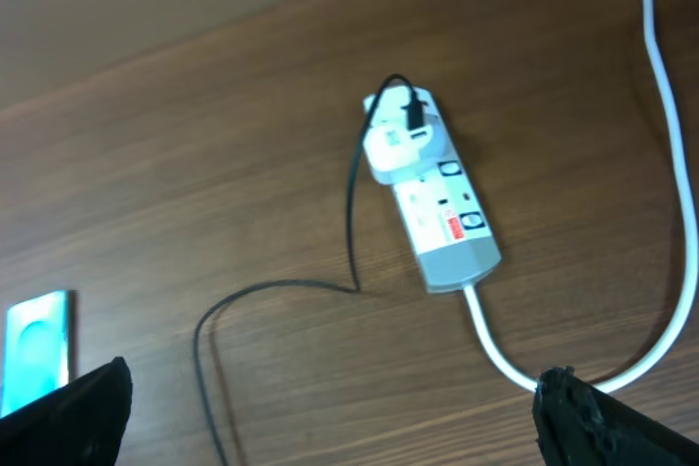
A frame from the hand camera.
Does the end effector need a leftward or rightward shift to align with the phone?

left

In the approach direction, what's the distance between the fingertips and the phone? In mm, please. A rough figure will do. Digits only.

245

